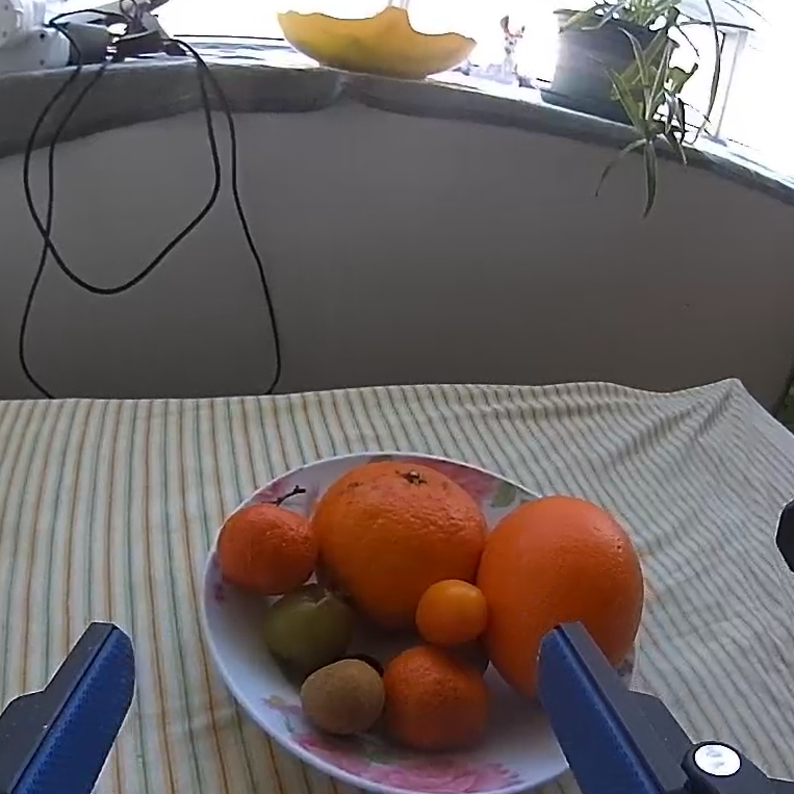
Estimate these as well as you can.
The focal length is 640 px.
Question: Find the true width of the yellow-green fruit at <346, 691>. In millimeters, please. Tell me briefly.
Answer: The yellow-green fruit at <346, 691>: about 27 mm.

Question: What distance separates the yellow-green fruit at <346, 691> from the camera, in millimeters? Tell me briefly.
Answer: It's about 197 mm away.

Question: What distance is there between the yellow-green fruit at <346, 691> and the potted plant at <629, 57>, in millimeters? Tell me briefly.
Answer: Approximately 574 mm.

